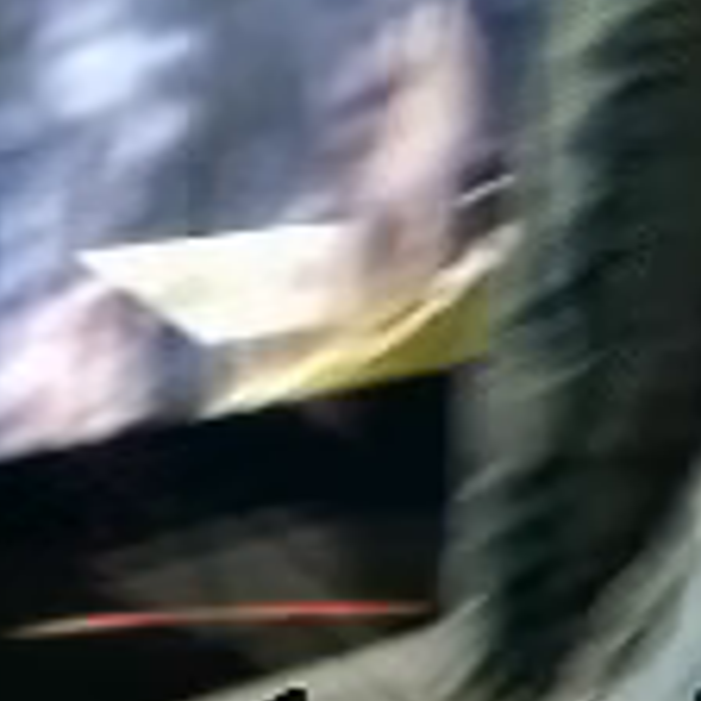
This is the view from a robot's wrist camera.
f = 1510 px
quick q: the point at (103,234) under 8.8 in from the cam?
Yep
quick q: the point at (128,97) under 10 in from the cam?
Yep
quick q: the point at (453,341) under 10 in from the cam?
Yep
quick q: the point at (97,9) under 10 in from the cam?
Yep
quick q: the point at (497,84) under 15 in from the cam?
Yep
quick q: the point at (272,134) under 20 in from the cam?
Yep
